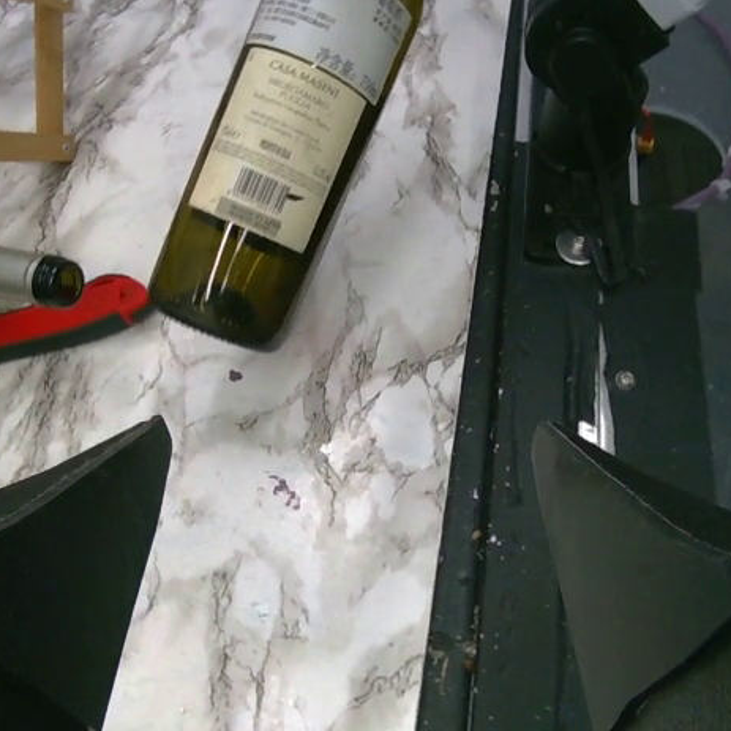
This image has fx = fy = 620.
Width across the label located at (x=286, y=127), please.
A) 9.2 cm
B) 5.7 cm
B)
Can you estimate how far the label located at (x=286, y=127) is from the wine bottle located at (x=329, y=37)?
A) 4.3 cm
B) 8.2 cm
A)
